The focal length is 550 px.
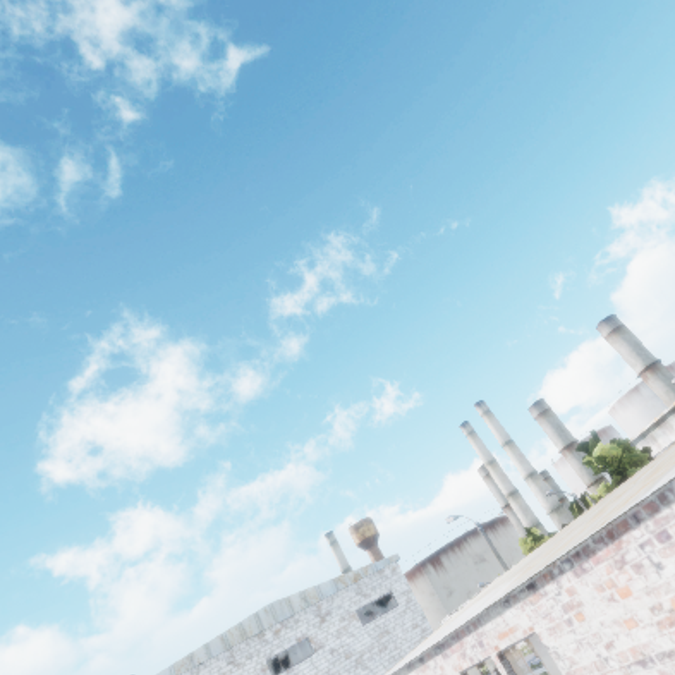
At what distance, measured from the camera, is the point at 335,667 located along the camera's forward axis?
115 feet

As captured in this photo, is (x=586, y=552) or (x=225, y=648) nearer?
(x=586, y=552)

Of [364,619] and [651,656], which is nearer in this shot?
[651,656]

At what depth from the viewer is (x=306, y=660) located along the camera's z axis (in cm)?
3509

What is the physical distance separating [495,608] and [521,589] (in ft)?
3.75

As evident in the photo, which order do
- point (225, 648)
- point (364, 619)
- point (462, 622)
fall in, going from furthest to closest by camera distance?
1. point (364, 619)
2. point (225, 648)
3. point (462, 622)

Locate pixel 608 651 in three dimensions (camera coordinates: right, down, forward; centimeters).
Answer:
(423, 485, 842)

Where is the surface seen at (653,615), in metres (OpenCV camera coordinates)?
(4.43, 3.87, 7.51)

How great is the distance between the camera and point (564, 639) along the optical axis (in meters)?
9.25

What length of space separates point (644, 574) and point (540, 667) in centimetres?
4443

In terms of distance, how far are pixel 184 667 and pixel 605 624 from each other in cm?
3179

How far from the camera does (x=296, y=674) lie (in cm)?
3452

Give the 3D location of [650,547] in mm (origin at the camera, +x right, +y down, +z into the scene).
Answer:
(4273, 2838, 7295)

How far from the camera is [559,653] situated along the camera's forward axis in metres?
9.45

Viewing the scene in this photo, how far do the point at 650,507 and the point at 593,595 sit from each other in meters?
2.15

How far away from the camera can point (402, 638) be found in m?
36.9

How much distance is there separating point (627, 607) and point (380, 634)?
32895mm

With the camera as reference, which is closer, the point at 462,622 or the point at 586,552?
the point at 586,552

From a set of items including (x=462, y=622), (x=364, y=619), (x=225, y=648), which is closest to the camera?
(x=462, y=622)

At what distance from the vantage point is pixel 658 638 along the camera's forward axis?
7.53m

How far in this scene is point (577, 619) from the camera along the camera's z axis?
8848mm

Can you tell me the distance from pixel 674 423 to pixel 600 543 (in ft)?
135

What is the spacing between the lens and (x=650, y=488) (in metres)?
7.48
